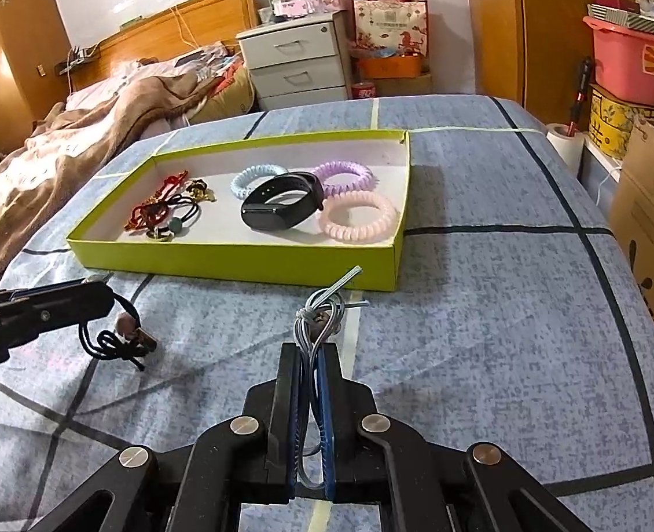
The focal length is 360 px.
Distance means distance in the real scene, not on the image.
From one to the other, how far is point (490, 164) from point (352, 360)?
215 millimetres

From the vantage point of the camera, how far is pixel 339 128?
0.379 m

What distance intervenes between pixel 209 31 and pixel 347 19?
0.723 meters

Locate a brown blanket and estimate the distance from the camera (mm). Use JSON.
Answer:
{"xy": [87, 154], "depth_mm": 750}

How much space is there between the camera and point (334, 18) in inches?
44.89

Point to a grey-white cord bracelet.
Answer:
(327, 308)

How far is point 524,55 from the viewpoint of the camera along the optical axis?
31.12 inches

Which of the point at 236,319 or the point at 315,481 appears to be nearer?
the point at 315,481

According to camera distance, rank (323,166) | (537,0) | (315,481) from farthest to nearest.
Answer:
(537,0) → (323,166) → (315,481)

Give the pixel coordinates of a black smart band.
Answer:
[282,203]

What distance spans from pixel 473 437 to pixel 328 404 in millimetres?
82

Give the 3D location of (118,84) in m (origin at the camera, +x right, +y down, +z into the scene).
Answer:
(-1.108, -0.986, 1.498)

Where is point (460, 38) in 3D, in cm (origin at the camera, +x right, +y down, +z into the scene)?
(68.2, -111.7, 141.5)

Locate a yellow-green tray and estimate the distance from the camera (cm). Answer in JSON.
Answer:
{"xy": [226, 261], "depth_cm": 21.1}

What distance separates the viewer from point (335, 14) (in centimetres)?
116.5

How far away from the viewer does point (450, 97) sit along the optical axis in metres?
0.406

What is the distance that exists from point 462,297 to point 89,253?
0.915 feet

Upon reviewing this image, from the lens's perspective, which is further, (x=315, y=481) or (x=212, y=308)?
(x=212, y=308)

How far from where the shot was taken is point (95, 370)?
0.601ft

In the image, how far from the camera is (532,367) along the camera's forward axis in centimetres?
14.6

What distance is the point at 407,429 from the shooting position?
0.078 m
